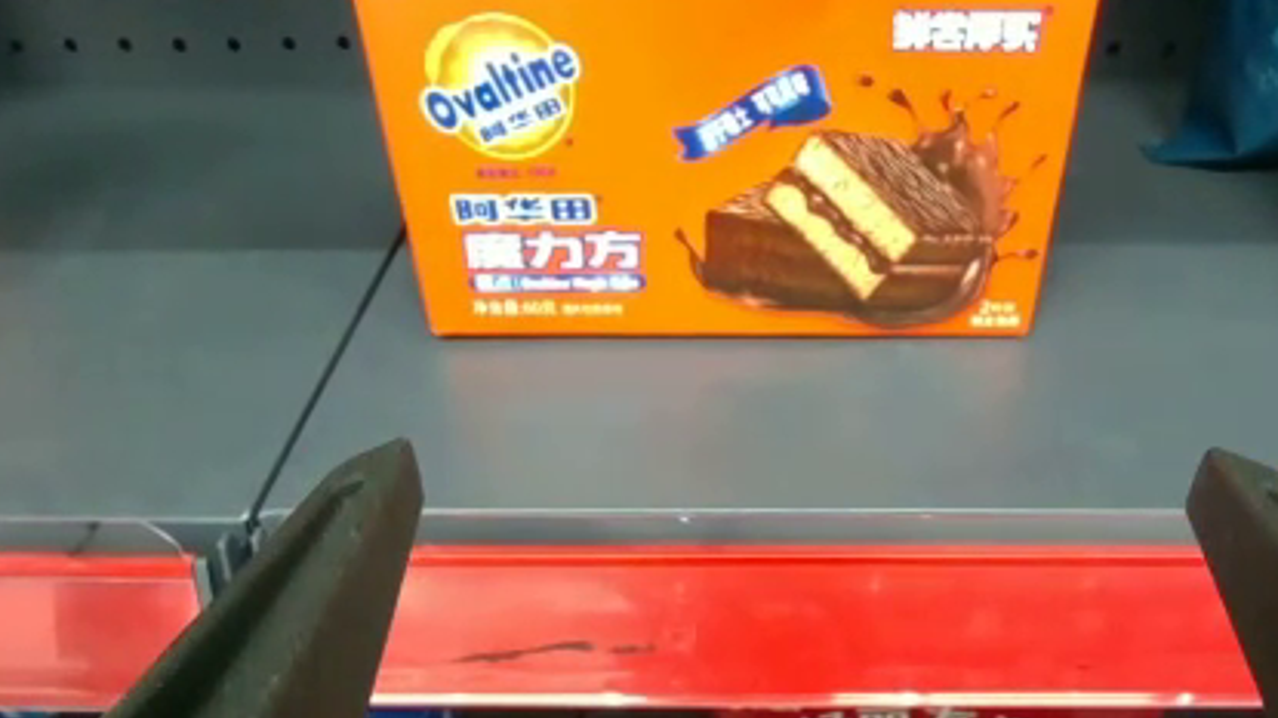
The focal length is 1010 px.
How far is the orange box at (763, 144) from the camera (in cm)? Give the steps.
Real size ~ 18.4 cm
Edge pixels: (389, 144), (1067, 144)
Size in pixels = 1067 - 389 = 678 px
Depth = focal length * real size / size in pixels = 1010 * 18.4 / 678 = 27.4 cm
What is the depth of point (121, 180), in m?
0.385
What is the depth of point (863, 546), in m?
0.242
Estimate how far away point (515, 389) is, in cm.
28.2
